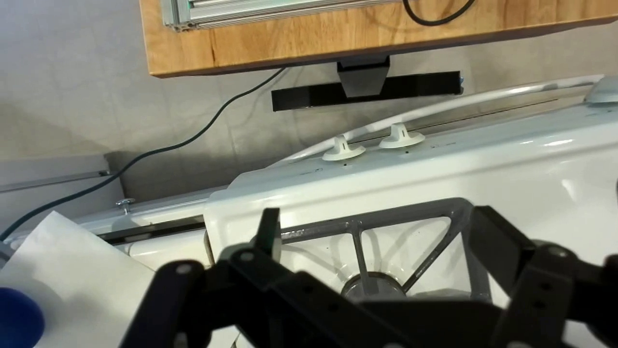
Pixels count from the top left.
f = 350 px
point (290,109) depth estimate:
1309 mm.
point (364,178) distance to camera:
400 mm.
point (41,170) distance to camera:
1112 mm.
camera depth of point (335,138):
478 mm.
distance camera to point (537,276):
95 mm.
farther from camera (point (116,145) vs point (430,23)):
Point (116,145).
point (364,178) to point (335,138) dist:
97 mm.
